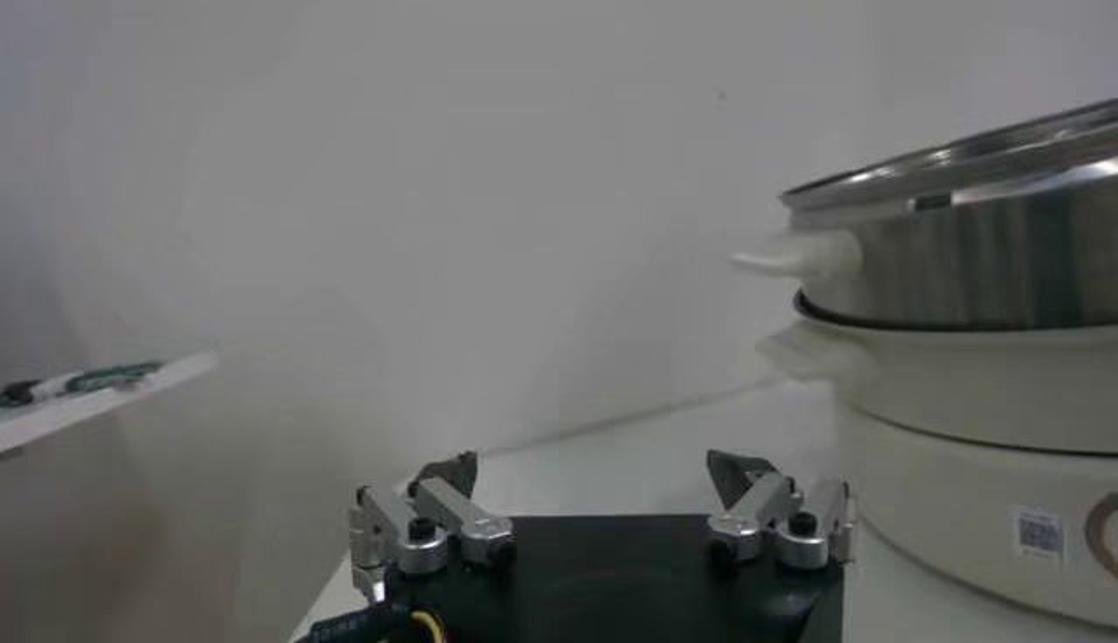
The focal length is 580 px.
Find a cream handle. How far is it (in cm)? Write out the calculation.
Position in the image: (806, 255)
Edge pixels: (734, 255), (862, 255)
Apparent size = 862 - 734 = 128 px
True size ~ 7.1 cm
Distance = focal length * true size / apparent size = 580 * 7.1 / 128 = 32.2 cm
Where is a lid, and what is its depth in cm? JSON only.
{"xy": [1069, 138], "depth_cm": 20.7}
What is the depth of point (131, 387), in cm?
45.8
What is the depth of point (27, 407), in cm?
46.4
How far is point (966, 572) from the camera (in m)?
0.283
